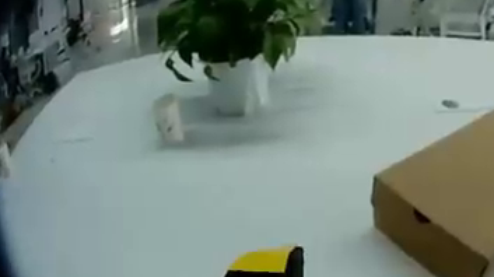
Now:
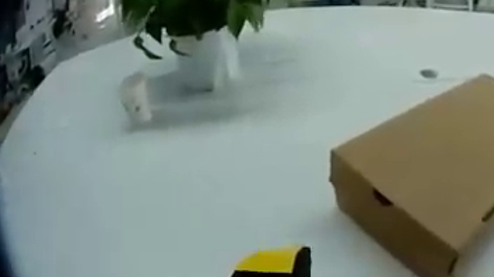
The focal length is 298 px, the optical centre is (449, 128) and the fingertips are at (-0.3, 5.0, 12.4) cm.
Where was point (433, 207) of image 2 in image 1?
[465, 224]
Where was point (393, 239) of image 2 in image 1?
[426, 254]
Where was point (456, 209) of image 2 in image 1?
[485, 225]
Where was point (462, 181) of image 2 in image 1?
[489, 202]
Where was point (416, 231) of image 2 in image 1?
[450, 245]
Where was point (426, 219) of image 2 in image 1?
[461, 234]
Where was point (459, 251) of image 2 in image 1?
[490, 260]
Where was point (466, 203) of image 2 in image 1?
out of view
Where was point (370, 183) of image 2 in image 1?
[410, 204]
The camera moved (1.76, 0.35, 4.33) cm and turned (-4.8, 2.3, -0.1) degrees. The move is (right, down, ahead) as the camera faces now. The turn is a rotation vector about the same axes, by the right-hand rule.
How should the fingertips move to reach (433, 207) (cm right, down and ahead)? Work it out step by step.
Same point in image 1: (465, 224)
Lens distortion: too large to triangulate
Estimated depth: about 24.6 cm
Right of the camera: about -1.4 cm
Down from the camera: about 6.7 cm
Offset = (right, down, depth) - fingertips = (-1.4, 6.7, 24.6) - (-0.3, 5.0, 12.4) = (-1.1, 1.7, 12.2) cm
Would closing now pinch that exact spot? no
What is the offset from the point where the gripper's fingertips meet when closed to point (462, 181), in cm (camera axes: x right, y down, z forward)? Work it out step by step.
Same point in image 1: (489, 202)
Lens distortion: too large to triangulate
Estimated depth: about 27.8 cm
Right of the camera = (x - centre x) * depth / focal length = (462 - 449) * 27.8 / 298 = 1.2 cm
Down from the camera = (y - centre y) * depth / focal length = (181 - 128) * 27.8 / 298 = 4.9 cm
Offset = (right, down, depth) - fingertips = (1.2, 4.9, 27.8) - (-0.3, 5.0, 12.4) = (1.5, -0.1, 15.4) cm
Would closing now pinch that exact spot? no
